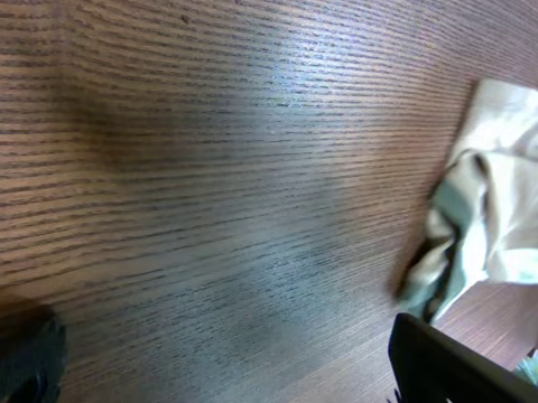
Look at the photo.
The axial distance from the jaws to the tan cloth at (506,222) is 9.6 cm.
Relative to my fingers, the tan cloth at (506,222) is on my right.
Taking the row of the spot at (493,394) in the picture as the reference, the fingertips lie above it.
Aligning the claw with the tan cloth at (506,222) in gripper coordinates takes 14.6 cm right and 2.1 cm down.
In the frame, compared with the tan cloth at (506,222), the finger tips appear lower.
